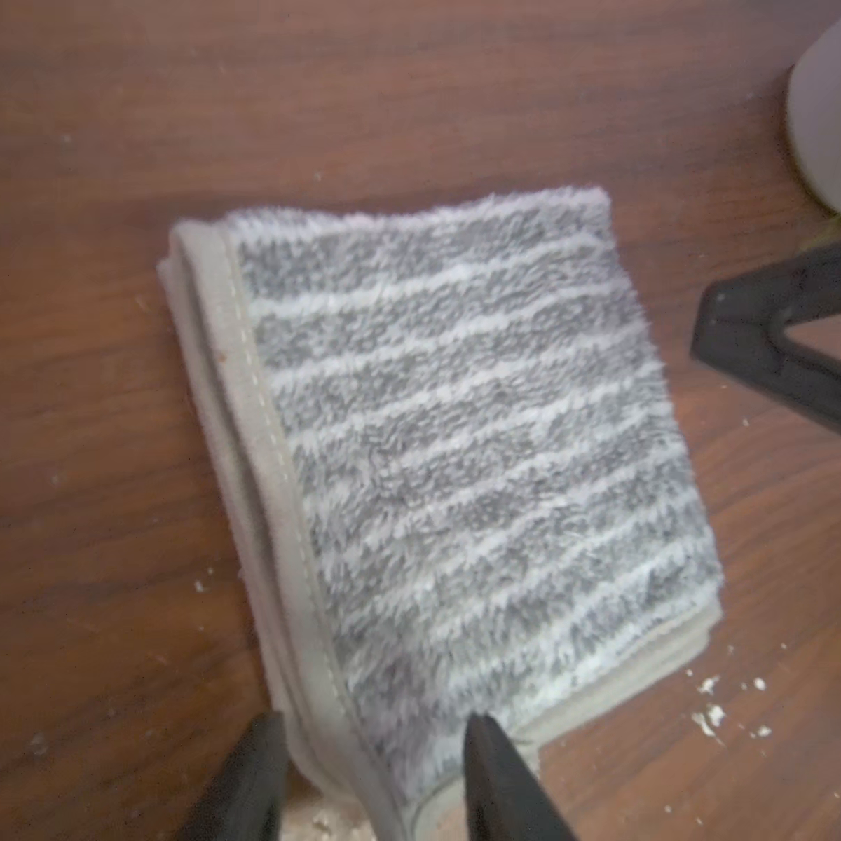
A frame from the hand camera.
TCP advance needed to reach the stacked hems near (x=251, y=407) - 0.03 metres
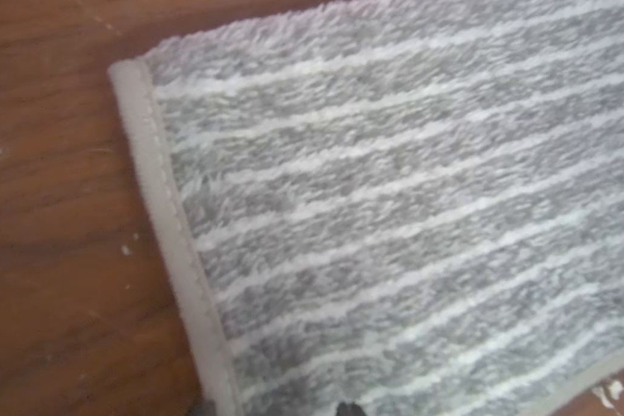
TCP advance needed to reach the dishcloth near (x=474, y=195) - 0.05 metres
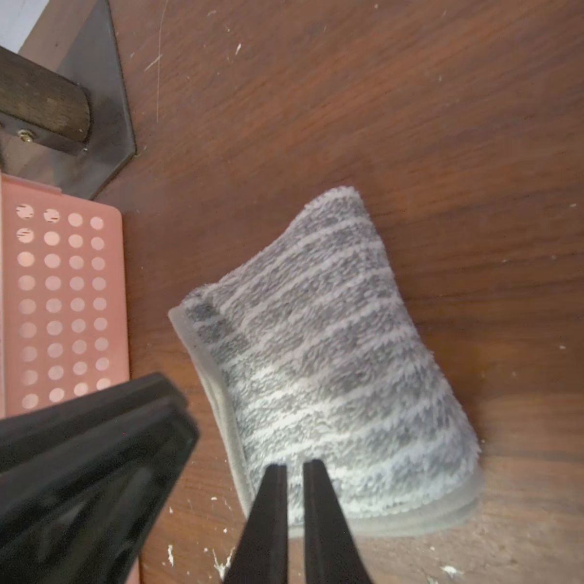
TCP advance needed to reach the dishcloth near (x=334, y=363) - 0.04 metres
